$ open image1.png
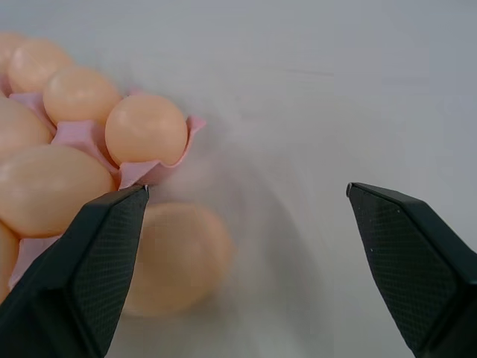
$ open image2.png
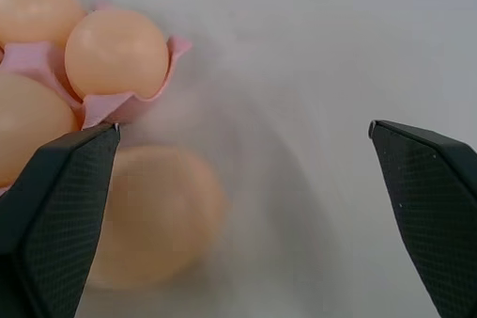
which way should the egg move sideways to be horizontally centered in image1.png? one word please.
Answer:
Right.
